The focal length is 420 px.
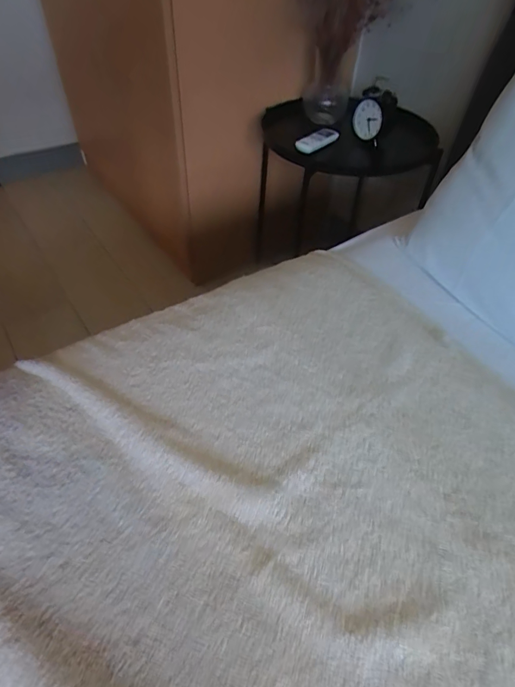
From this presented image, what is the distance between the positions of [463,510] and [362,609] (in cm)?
13.9

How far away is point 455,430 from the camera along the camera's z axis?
48.3 cm

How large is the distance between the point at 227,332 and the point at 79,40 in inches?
50.37

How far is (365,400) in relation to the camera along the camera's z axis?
0.496m

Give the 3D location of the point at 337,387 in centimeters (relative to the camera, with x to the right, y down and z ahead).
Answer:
(9.8, 5.4, 51.0)

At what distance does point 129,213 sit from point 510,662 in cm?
157.5

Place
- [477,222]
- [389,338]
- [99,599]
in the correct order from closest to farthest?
[99,599]
[389,338]
[477,222]

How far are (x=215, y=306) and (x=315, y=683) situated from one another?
0.435 m

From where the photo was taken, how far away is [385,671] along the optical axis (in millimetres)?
340

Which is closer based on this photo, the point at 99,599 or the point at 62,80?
the point at 99,599

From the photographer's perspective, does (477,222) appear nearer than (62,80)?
Yes

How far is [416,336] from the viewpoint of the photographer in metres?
0.582

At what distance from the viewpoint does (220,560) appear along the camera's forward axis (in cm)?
39.1

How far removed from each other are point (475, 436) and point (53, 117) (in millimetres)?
1809

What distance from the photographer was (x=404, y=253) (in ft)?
2.345

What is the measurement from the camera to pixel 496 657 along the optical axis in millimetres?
346

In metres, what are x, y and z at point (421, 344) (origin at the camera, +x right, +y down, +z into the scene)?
(0.225, 0.001, 0.571)

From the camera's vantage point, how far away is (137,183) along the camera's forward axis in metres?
1.561

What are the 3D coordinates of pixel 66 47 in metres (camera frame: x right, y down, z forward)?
(-0.635, -0.982, 1.378)

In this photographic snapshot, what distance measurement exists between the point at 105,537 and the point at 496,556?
0.369m

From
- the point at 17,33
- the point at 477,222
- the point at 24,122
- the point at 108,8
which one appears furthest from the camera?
the point at 24,122

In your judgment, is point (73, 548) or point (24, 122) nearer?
point (73, 548)

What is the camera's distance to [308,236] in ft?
4.865
